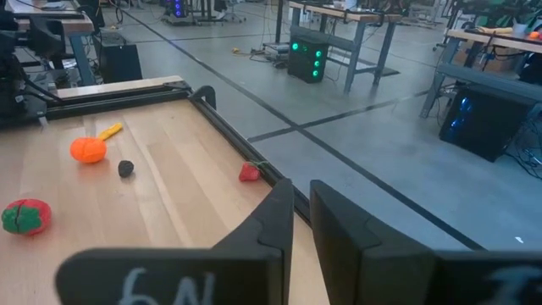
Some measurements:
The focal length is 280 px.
1. Point x=90, y=220 — depth? Use meters.
Depth: 0.37 meters.
2. Which is closer: point x=260, y=147, point x=172, y=223?
Point x=172, y=223, by the look of it.
3. Point x=90, y=220 and point x=172, y=223: distance? Use meters.
Around 0.11 meters.
